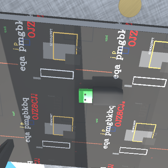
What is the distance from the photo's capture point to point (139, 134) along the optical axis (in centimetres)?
21.1

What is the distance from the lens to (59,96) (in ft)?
0.65

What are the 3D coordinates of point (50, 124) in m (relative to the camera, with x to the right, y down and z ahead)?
(-0.033, 0.040, 0.211)

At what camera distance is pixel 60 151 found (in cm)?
22.7

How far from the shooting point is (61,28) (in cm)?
16.9

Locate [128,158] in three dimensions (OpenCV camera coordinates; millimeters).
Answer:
(48, 80, 226)

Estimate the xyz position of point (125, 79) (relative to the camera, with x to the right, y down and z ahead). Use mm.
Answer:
(36, -4, 185)

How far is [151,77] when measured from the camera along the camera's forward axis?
0.600 ft

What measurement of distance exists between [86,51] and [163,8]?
0.08m

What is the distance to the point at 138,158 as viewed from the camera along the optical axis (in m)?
0.23

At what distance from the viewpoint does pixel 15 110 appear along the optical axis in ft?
0.68

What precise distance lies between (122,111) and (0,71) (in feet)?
0.38

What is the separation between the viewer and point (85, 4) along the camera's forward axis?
19.0cm

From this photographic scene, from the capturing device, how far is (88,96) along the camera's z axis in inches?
7.33
